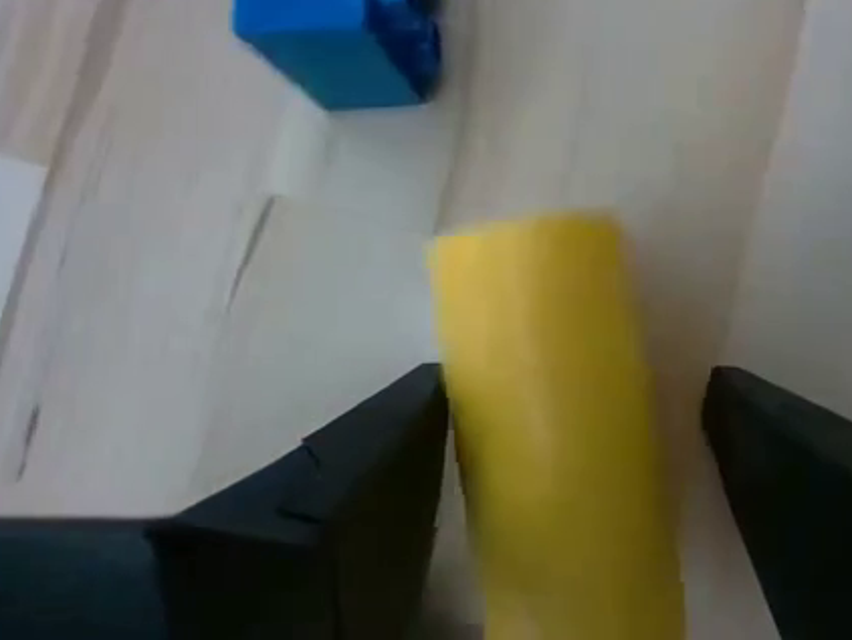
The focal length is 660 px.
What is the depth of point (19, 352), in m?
0.12
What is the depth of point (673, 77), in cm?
11.5
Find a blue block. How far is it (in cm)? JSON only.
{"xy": [342, 5], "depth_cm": 9.0}
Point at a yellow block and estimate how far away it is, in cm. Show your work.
Position in the image: (540, 317)
Edges: (457, 451), (654, 419)
Size in pixels = √((654 - 457)² + (451 - 419)²) = 200 px
Real size ≈ 2.9 cm
Distance from the camera = focal length × real size / size in pixels = 660 × 2.9 / 200 = 9.6 cm
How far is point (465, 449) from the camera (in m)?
0.09
